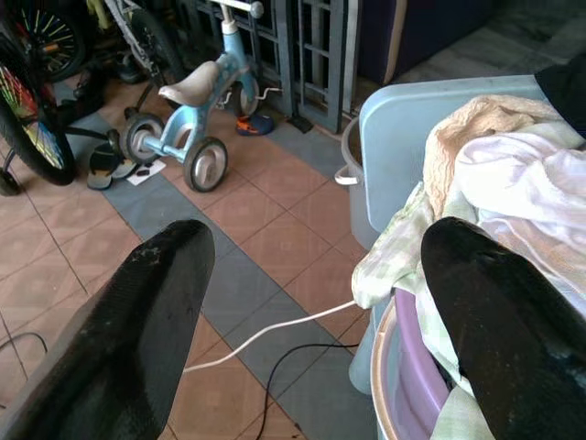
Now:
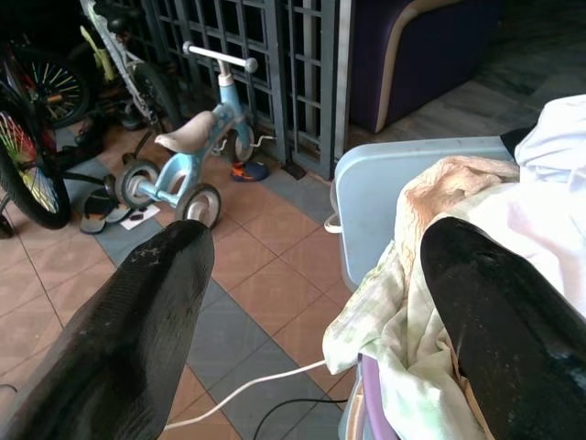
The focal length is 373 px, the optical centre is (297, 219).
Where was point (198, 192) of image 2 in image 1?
[205, 146]
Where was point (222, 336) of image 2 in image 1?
[235, 287]
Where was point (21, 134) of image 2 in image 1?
[19, 86]
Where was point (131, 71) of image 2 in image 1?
[128, 19]
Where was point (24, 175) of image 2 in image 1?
[27, 130]
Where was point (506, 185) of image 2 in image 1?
[540, 125]
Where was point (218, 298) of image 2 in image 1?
[229, 251]
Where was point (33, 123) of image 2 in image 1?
[30, 75]
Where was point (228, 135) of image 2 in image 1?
[232, 87]
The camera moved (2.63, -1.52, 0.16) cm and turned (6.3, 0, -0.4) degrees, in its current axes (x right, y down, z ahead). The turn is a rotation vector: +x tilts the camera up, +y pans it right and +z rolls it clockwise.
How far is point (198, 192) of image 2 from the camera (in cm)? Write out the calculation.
Match in image 1: (205, 146)
Lens distortion: small
Corrected for the turn = (205, 146) rotated by (-6.3, 0, 0.4) degrees = (207, 187)
Shift in x = 207 - 198 = 9 px, too small to triangulate
Depth by eye: about 108.9 cm
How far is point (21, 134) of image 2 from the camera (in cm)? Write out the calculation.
Match in image 1: (19, 86)
Lens distortion: small
Corrected for the turn = (19, 86) rotated by (-6.3, 0, 0.4) degrees = (29, 129)
Shift in x = 29 - 21 = 8 px, too small to triangulate
Depth by eye: about 113.9 cm
